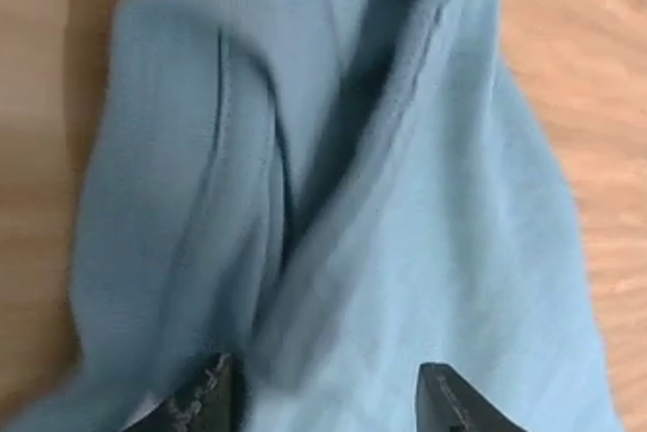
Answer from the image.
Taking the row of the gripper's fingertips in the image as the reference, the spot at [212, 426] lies below it.
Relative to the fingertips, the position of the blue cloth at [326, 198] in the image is higher.
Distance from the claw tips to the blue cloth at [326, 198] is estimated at 3.3 cm.
